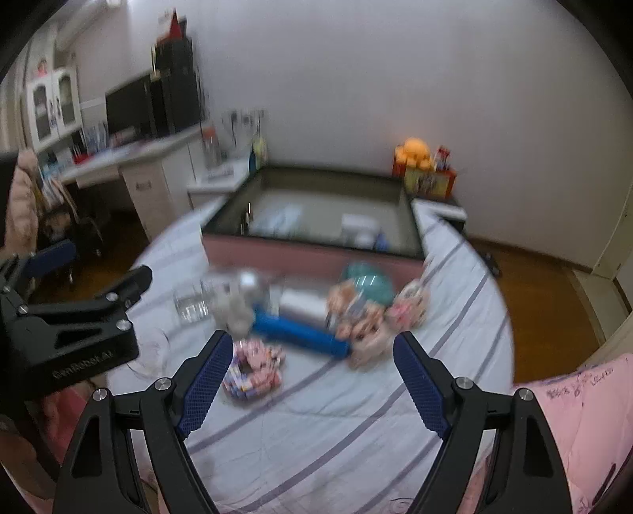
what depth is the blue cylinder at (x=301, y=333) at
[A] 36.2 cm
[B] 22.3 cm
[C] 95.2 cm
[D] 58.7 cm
B
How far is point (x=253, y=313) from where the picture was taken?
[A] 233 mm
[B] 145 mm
A
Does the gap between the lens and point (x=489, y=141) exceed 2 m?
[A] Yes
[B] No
B
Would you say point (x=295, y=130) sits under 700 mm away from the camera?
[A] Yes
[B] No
B
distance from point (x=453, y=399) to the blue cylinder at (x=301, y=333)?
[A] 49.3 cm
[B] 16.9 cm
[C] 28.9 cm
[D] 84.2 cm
B
